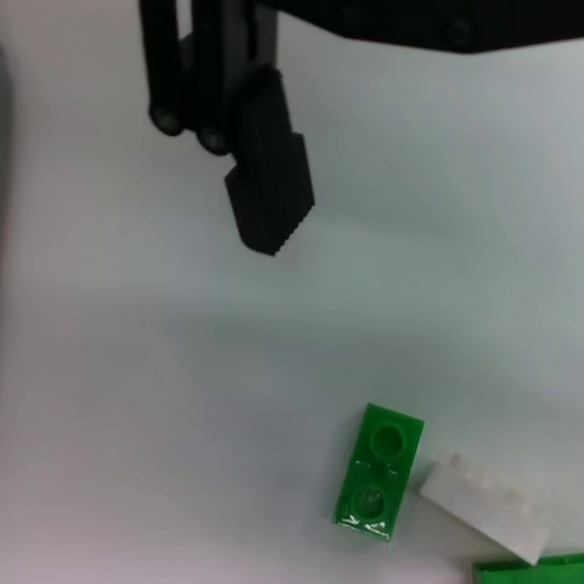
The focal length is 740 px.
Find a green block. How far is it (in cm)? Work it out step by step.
Pixel: (388, 441)
Endpoints: (361, 531), (396, 412)
Size in the image = √((396 − 361)² + (531 − 412)²) = 124 px
Real size ≈ 3.0 cm
Distance = focal length × real size / size in the image = 740 × 3.0 / 124 = 17.9 cm
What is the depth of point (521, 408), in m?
0.20
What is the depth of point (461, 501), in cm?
18.1
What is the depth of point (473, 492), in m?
0.18
